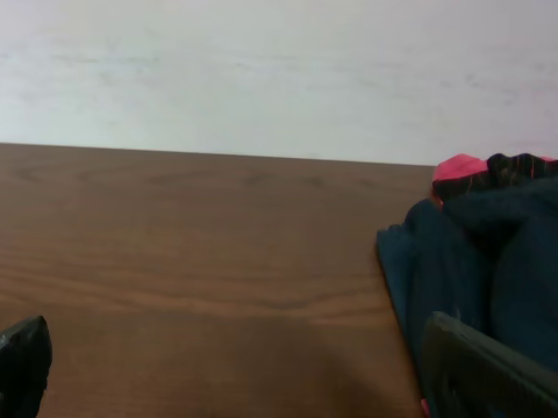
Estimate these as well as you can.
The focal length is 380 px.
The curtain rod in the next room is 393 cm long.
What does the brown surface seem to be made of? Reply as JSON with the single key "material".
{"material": "wood"}
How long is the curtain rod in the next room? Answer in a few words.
393 cm
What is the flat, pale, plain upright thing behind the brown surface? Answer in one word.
wall
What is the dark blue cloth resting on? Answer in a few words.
the brown surface
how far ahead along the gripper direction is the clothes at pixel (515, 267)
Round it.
21 cm
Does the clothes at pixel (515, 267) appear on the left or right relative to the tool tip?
Right
